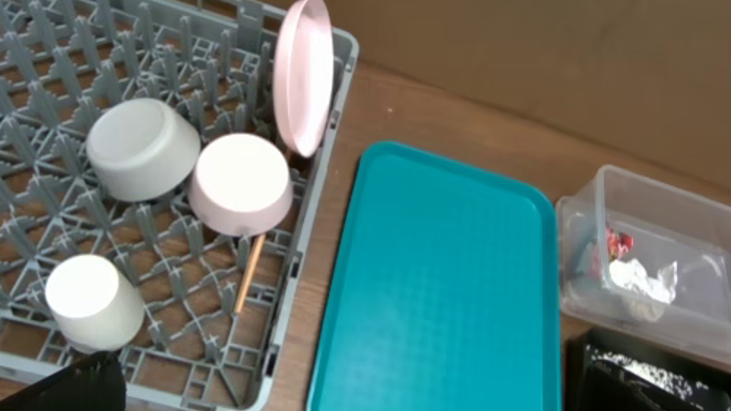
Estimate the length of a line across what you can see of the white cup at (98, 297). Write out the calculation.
True size ≈ 6.7 cm
Edge pixels: (63, 333), (122, 274)
Size in pixels = √((122 − 63)² + (333 − 274)²) = 83 px
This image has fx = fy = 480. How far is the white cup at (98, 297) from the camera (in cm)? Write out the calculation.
Depth = focal length × true size / size in pixels = 480 × 6.7 / 83 = 38.7 cm
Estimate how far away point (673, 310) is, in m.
0.570
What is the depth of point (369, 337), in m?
0.559
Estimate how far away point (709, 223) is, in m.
0.703
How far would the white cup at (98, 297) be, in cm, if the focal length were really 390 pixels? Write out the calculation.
Depth = focal length × true size / size in pixels = 390 × 6.7 / 83 = 31.5 cm
